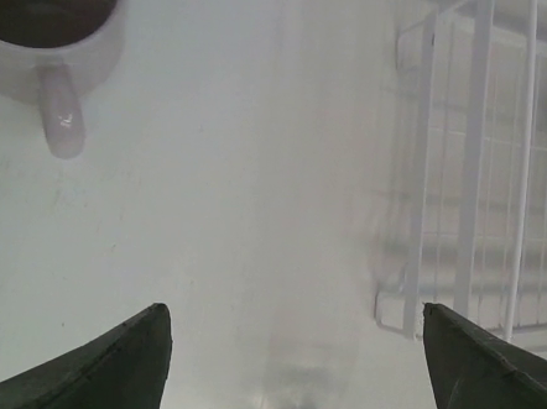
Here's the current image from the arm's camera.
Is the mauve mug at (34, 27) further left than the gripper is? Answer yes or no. yes
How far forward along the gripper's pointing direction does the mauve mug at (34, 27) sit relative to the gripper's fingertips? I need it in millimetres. about 212 millimetres
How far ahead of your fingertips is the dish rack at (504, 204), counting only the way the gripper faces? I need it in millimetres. about 268 millimetres
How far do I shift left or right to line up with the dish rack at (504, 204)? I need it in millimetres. 206 millimetres right
